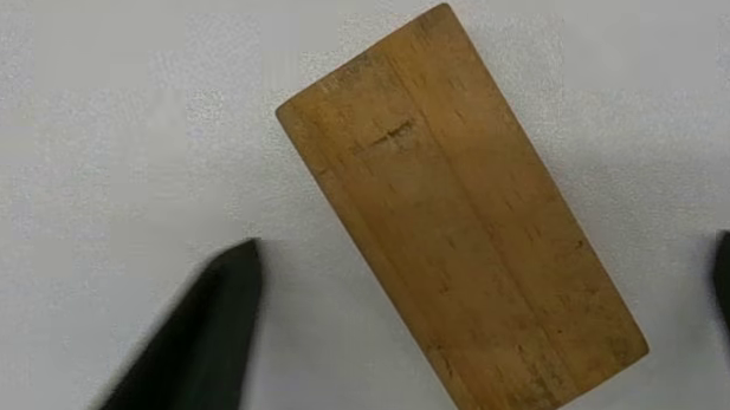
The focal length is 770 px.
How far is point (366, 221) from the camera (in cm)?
12.7
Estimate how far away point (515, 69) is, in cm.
13.9
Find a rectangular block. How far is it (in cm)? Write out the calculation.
Position in the image: (462, 222)
Opposite edges: (358, 54), (572, 400)
Apparent span = sqrt((572 - 358)^2 + (400 - 54)^2) = 407 px
Real span: about 6.8 cm
Depth = focal length * real span / apparent span = 770 * 6.8 / 407 = 12.9 cm
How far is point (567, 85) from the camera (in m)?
0.140
